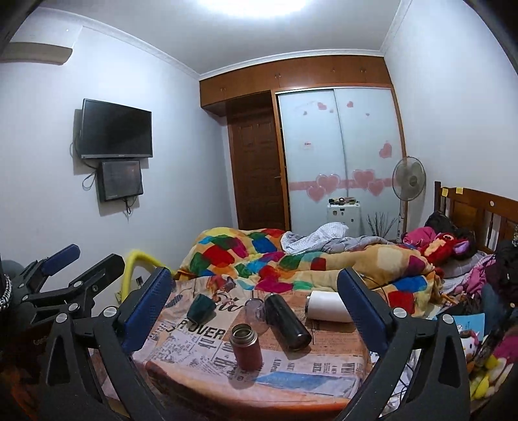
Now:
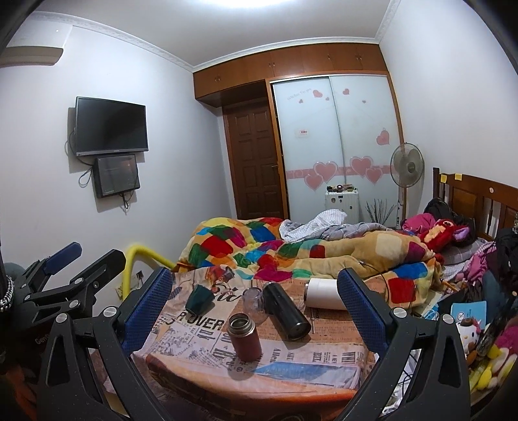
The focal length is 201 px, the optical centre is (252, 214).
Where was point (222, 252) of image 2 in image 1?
[224, 261]
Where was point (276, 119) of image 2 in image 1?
[280, 131]
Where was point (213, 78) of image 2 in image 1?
[219, 87]
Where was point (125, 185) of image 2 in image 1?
[129, 191]
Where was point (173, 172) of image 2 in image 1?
[176, 179]
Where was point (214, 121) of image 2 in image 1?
[218, 131]
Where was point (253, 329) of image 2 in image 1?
[255, 339]
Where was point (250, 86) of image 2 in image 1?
[255, 97]
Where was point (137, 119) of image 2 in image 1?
[142, 125]
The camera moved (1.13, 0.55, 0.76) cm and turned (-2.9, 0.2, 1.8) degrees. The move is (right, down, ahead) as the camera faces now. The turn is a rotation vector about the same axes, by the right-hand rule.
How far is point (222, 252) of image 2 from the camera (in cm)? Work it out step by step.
In image 1: (224, 261)
Lens distortion: small
Corrected for the turn = (224, 261) rotated by (2.9, -0.2, -1.8) degrees = (225, 251)
Parallax in x = 225 - 222 = 3 px, too small to triangulate
Depth: about 103.1 cm
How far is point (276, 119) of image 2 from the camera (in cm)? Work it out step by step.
In image 1: (280, 131)
Lens distortion: too large to triangulate
Depth: about 218.3 cm
